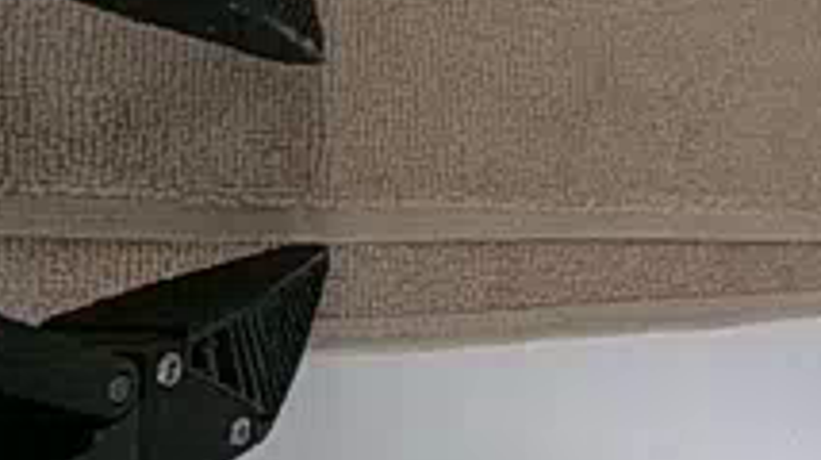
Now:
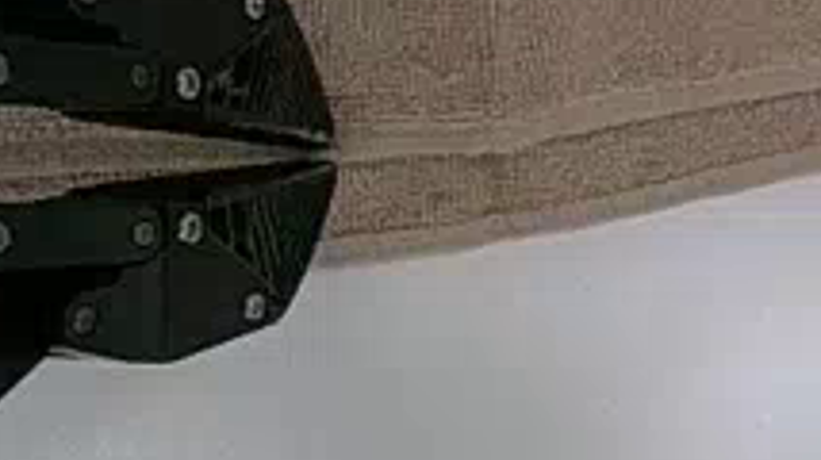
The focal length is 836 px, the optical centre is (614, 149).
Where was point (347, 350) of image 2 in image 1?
out of view
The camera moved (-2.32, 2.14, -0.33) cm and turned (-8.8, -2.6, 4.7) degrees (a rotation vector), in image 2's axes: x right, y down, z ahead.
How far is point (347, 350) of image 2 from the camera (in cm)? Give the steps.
Match in image 1: out of view, so can't triangulate
Depth ≈ 23.3 cm
